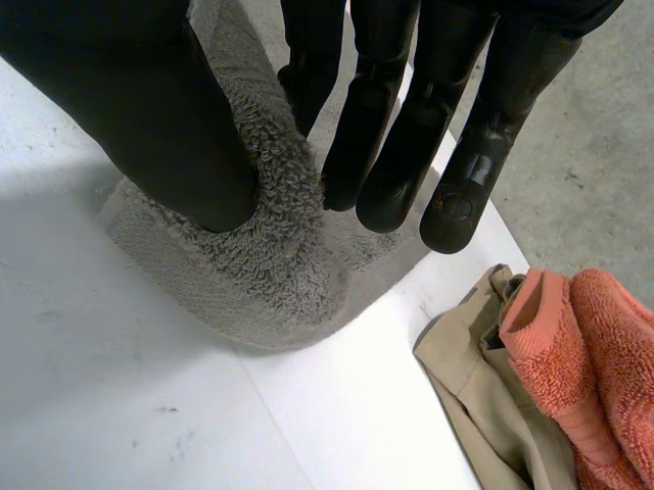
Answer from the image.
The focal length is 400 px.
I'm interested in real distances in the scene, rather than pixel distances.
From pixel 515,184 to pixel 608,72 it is 17.3 cm.
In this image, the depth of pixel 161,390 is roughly 12.7 cm.
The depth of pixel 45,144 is 13.6 cm.
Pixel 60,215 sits 12.8 cm from the camera.
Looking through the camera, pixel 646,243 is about 52.6 cm away.
